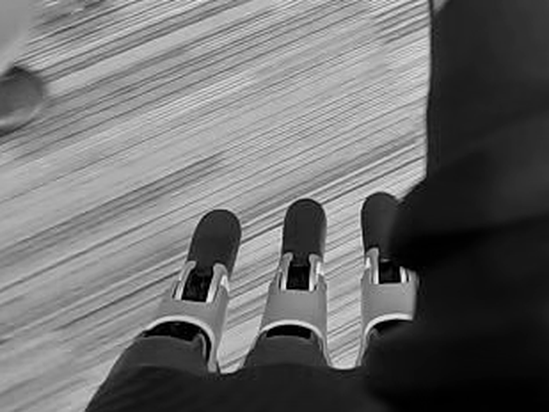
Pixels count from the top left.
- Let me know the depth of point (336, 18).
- 59.0 centimetres
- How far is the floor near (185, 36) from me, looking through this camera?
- 57.9 centimetres
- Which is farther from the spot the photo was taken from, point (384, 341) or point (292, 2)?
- point (292, 2)
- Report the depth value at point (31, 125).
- 57.1 centimetres
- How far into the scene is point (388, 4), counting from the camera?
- 59.0 centimetres
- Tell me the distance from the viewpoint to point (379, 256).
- 15.8 centimetres
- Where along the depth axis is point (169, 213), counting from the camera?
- 61.7 centimetres
